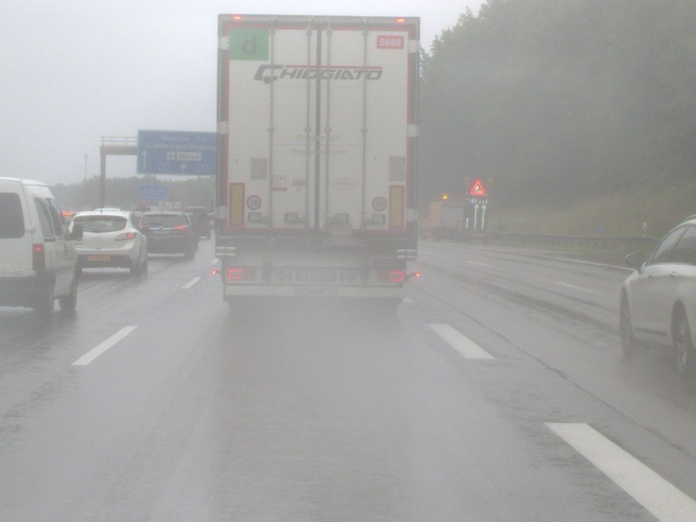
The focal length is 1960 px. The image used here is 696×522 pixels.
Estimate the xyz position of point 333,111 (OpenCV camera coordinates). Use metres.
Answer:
(-0.19, -1.89, 24.91)

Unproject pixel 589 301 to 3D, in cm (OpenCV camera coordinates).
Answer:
(306, 51, 2483)

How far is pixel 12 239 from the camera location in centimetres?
2481

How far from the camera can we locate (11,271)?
81.5ft

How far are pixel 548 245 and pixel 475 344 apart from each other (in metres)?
3.53

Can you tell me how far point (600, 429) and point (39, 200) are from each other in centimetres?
1274

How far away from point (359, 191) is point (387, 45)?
6.14 feet

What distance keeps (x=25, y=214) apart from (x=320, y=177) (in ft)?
12.4

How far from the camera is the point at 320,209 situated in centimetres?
2494

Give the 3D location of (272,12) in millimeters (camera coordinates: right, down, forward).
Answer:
(-962, -3127, 24782)

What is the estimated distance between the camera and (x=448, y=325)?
2492 cm

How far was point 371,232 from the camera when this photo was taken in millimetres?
24941

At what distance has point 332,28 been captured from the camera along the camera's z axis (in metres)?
24.9

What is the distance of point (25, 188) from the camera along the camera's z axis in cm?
2489

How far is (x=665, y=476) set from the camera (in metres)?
11.3

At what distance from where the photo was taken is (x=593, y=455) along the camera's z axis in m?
12.2
